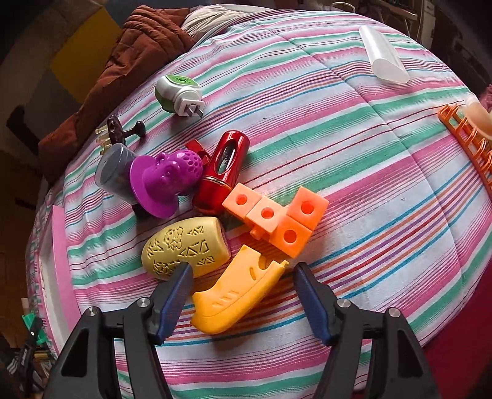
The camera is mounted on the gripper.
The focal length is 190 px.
**the orange block @ (308, 207), width
Give it in cm.**
2 cm

**In the actual world, the wide striped bed cover @ (402, 236) is how far from the orange block @ (308, 207) (cm)?**
8 cm

**How far does the camera sit from the wide striped bed cover (cm)?**
10 cm

**In this picture, how far from the camera is the orange block @ (308, 207) (cm)?**
11 cm

